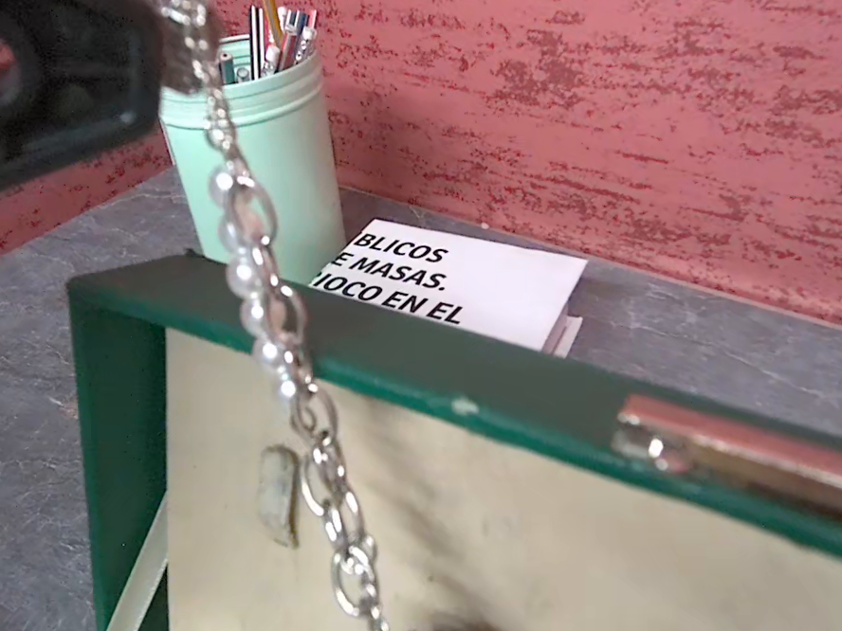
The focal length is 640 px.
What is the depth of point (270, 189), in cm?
39.8
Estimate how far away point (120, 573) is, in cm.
13.9
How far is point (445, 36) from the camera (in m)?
0.491
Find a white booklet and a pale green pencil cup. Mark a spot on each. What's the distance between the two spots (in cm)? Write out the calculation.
White booklet: at (489, 288), depth: about 38.0 cm
Pale green pencil cup: at (281, 106), depth: about 37.7 cm
Gap in the image plane: about 15.9 cm
Depth gap = 38.0 - 37.7 = 0.3 cm
Total distance = sqrt(gap in the image plane^2 + depth gap^2) = sqrt(15.9^2 + 0.3^2) = 15.9 cm
